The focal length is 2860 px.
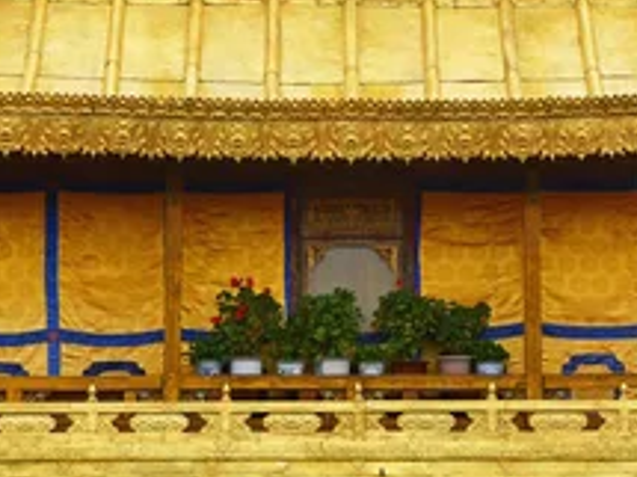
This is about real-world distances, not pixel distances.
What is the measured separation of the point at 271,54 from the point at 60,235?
241 cm

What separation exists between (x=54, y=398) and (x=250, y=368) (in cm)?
177

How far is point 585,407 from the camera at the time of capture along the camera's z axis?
23.4 m

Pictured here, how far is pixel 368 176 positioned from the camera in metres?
25.2

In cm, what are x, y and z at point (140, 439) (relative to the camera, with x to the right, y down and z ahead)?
(-144, 163, 2329)

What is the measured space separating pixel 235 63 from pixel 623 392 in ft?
14.7

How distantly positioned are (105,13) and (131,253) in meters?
2.21

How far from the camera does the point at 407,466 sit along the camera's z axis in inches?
916

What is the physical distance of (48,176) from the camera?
25057 millimetres

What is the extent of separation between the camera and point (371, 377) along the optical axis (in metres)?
23.9

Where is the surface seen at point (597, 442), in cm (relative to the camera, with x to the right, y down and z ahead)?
(226, 166, 2328)

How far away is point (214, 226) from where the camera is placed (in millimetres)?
25147

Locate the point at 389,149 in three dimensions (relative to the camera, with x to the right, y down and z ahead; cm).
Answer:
(59, -74, 2386)

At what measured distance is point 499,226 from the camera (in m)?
25.1

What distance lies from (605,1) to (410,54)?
6.27 ft

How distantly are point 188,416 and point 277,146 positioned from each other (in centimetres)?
236

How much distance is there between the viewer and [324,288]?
25069 mm

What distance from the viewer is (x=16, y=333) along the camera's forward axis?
24888mm
